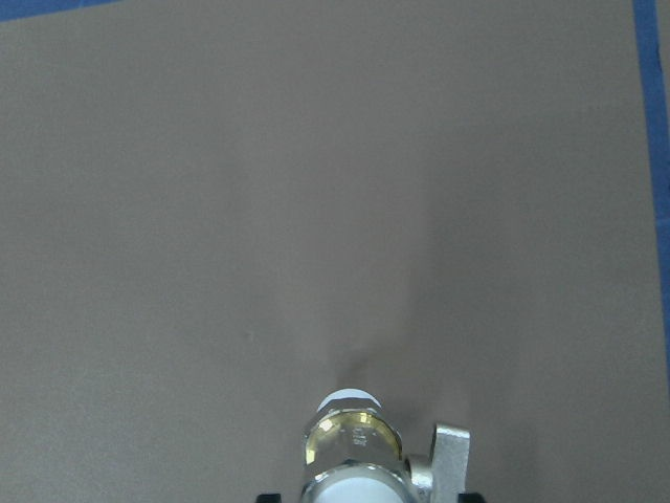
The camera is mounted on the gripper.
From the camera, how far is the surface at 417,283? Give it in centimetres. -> 22.7 cm
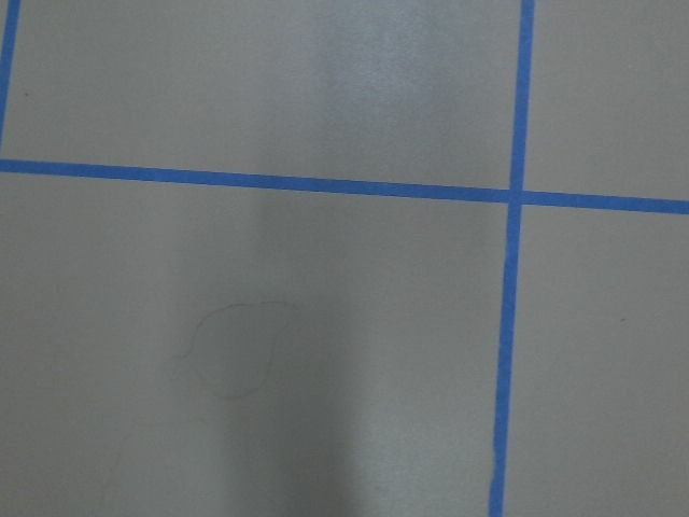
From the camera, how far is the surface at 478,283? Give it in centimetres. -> 36.3 cm
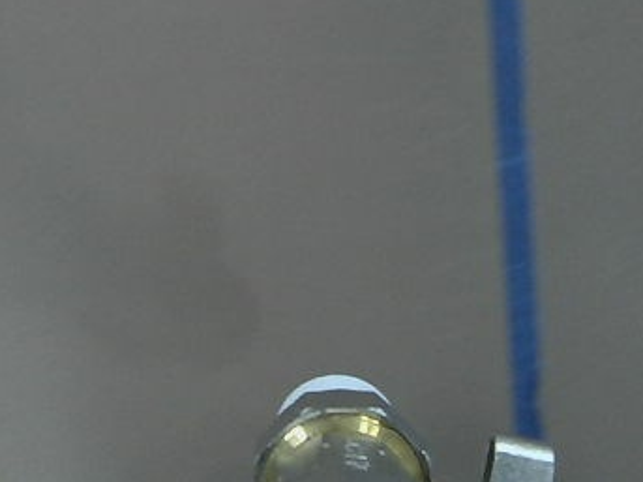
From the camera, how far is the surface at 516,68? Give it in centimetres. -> 27.1 cm
